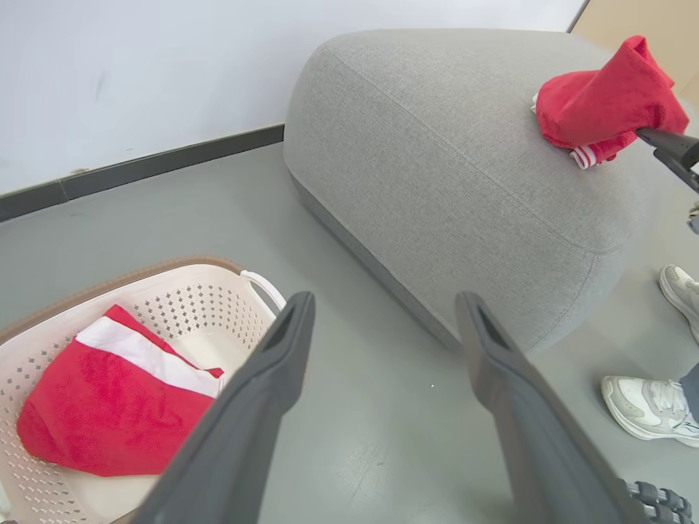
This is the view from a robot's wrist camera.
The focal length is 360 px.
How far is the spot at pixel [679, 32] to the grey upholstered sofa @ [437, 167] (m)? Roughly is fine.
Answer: 1.62
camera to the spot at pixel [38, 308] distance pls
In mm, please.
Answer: 555
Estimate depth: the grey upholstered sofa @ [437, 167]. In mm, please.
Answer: 441
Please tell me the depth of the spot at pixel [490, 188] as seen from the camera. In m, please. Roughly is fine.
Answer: 0.41
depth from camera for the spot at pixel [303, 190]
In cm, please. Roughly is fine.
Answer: 69
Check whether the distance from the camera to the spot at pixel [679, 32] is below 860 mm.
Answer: No.
